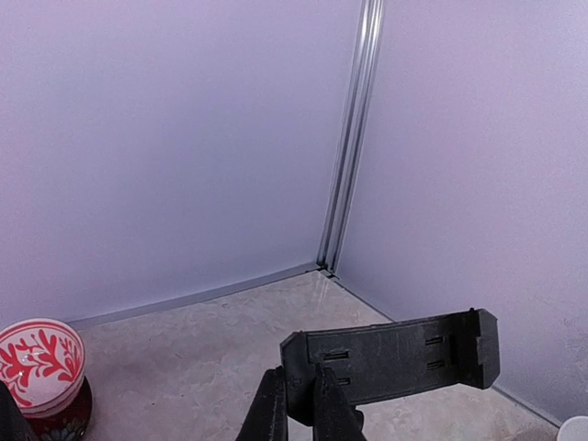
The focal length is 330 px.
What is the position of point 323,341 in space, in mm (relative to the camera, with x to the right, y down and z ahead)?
(9, 37, 95)

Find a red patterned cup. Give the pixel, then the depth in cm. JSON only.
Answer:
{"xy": [39, 367], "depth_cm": 23.7}

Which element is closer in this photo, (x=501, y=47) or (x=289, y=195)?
(x=501, y=47)

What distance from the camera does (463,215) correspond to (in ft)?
1.44

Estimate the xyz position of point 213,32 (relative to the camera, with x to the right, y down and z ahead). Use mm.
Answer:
(-103, -238, 354)

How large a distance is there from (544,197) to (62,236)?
0.61 meters

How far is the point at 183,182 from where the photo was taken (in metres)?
0.41

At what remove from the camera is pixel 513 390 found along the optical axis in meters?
0.37

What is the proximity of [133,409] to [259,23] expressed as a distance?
48.9 cm

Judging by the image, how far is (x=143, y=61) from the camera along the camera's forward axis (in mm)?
317

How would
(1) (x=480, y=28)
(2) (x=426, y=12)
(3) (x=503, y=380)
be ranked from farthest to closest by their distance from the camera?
(2) (x=426, y=12) > (3) (x=503, y=380) > (1) (x=480, y=28)

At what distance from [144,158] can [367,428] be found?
398mm

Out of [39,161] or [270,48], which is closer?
[39,161]

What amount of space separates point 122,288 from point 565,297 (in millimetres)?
607

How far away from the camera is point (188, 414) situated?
271mm

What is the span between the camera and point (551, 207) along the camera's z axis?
1.089 ft

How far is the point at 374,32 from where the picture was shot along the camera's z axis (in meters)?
0.49

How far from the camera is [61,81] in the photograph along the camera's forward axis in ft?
0.87
